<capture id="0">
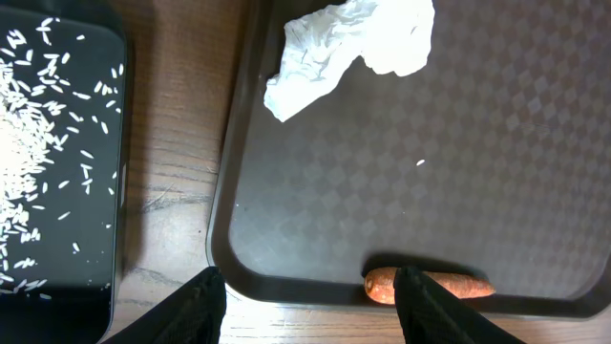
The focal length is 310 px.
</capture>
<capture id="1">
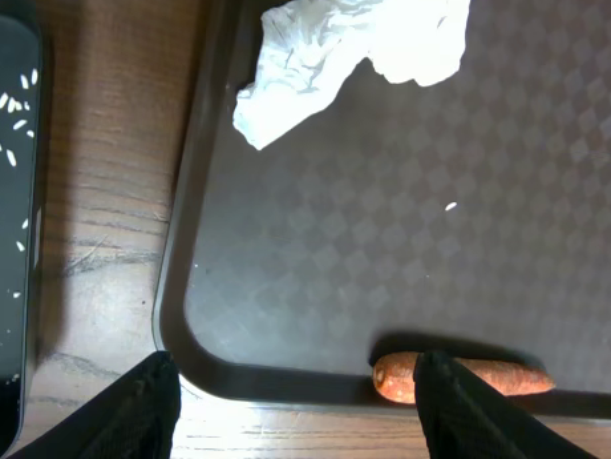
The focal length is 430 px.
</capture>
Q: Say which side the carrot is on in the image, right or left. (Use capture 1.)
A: Right
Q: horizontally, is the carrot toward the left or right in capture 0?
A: Right
